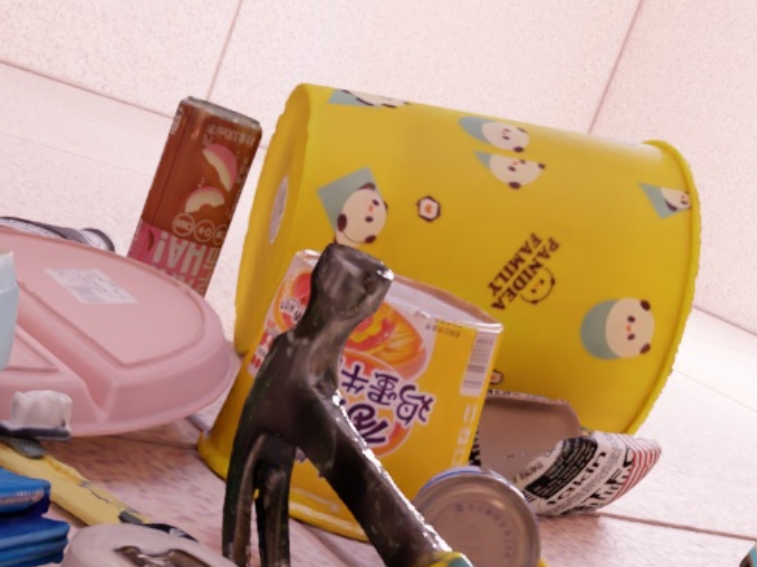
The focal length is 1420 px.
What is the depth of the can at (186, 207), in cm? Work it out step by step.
Edge pixels: (223, 106), (164, 273)
True size ≈ 11.5 cm
Size in the image = √((223 - 164)² + (273 - 106)²) = 177 px
Depth = focal length × true size / size in the image = 1420 × 11.5 / 177 = 92.3 cm
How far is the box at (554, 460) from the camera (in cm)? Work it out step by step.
Edge pixels: (486, 396), (653, 468)
True size ≈ 10.6 cm
Size in the image = √((653 - 486)² + (468 - 396)²) = 182 px
Depth = focal length × true size / size in the image = 1420 × 10.6 / 182 = 82.7 cm
